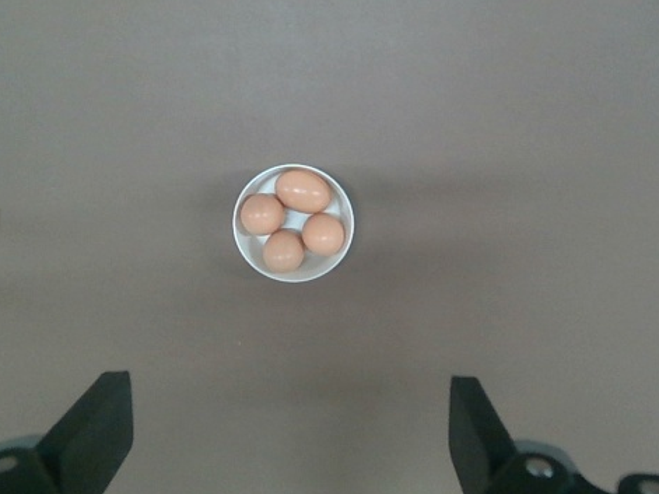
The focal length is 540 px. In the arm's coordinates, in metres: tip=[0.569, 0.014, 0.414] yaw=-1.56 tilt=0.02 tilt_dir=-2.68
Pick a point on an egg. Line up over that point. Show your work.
Egg: pixel (302, 189)
Going straight down, the gripper lands at: (314, 200)
Offset right in the picture ≈ -0.011 m
Offset up in the picture ≈ 0.011 m
Picture right, in the arm's axes = (cos(yaw), sin(yaw)) = (cos(-1.56), sin(-1.56)) = (0.011, -1.000)
Picture up, in the arm's axes = (-sin(yaw), cos(yaw)) = (1.000, 0.011)
Move = offset right × picture right + offset up × picture up = -0.011 × (0.011, -1.000) + 0.011 × (1.000, 0.011) = (0.011, 0.011) m
New position = tip + move = (0.569, 0.014) + (0.011, 0.011) = (0.580, 0.025) m
Distance to move = √(0.011² + 0.011²) = 0.016 m
Lined up already (within 0.02 m)? 0.016 < 0.02, so yes
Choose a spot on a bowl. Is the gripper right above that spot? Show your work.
Bowl: pixel (315, 266)
Going straight down, the gripper lands at: (314, 200)
Offset right in the picture ≈ 0.000 m
Offset up in the picture ≈ -0.068 m
Picture right, in the arm's axes = (cos(yaw), sin(yaw)) = (cos(-1.56), sin(-1.56)) = (0.011, -1.000)
Picture up, in the arm's axes = (-sin(yaw), cos(yaw)) = (1.000, 0.011)
Move = offset right × picture right + offset up × picture up = 0.000 × (0.011, -1.000) + (-0.068) × (1.000, 0.011) = (-0.068, -0.001) m
New position = tip + move = (0.569, 0.014) + (-0.068, -0.001) = (0.501, 0.013) m
Distance to move = √((-0.068)² + (-0.001)²) = 0.068 m
Lined up (within 0.02 m)? 0.068 ≥ 0.02, so no
